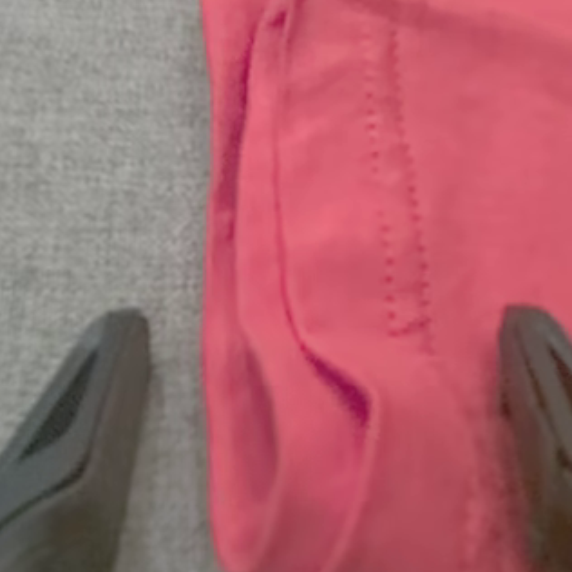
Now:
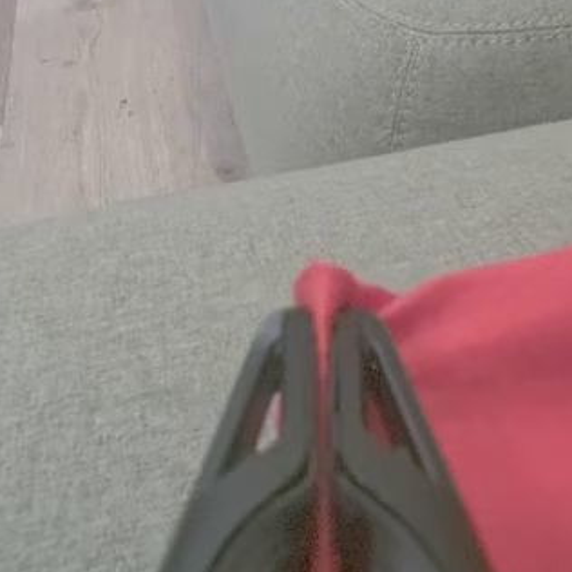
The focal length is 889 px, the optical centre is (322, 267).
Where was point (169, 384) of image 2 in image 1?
out of view
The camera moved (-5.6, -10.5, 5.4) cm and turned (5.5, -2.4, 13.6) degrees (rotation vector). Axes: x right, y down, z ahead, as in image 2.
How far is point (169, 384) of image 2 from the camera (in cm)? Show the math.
Match in image 1: out of view, so can't triangulate
Estimated depth ≈ 18.5 cm
